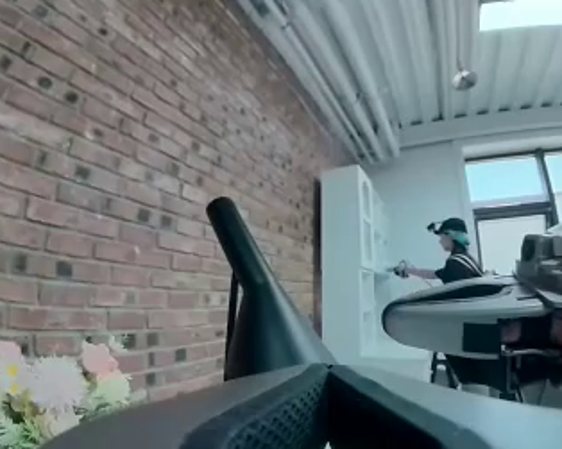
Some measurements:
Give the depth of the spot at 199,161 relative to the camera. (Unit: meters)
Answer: The distance between the lens and the spot at 199,161 is 0.99 meters.
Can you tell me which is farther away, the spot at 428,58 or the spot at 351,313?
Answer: Comparing how far the spot at 428,58 and the spot at 351,313 are from the camera, the farther is the spot at 428,58.
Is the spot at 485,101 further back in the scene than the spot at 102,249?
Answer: Yep
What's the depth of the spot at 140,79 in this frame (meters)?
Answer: Relative to the camera, the spot at 140,79 sits at a depth of 0.78 meters.
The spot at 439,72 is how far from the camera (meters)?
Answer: The camera sees the spot at 439,72 at a depth of 2.01 meters.
